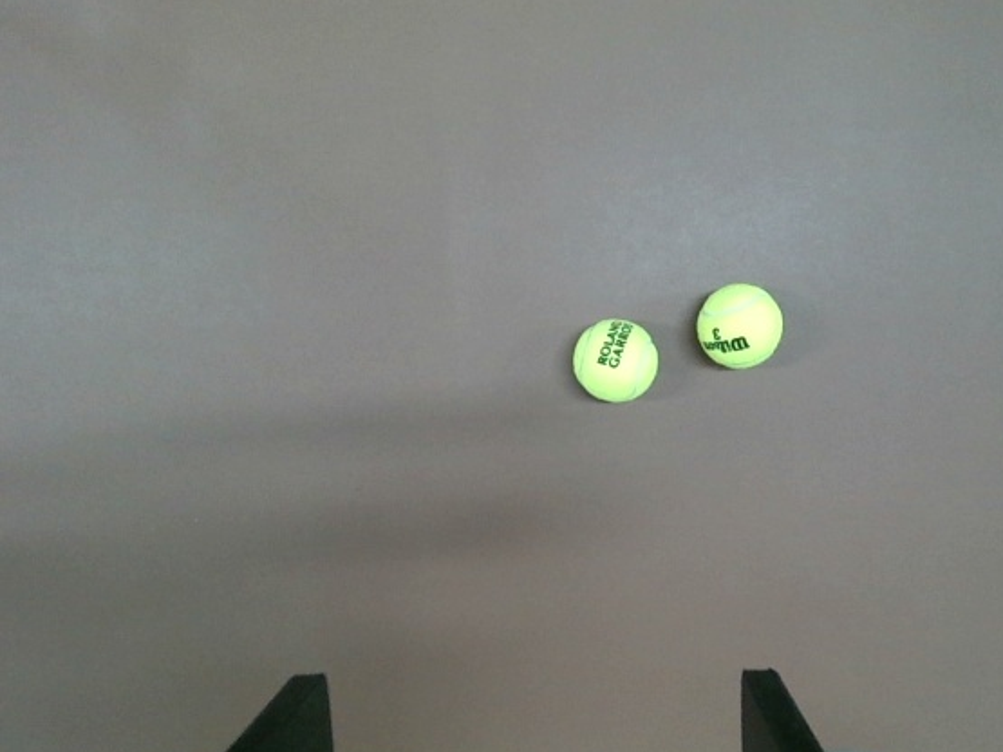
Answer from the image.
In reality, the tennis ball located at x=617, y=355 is 66 millimetres wide.
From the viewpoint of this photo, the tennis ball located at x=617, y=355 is 547 millimetres away.
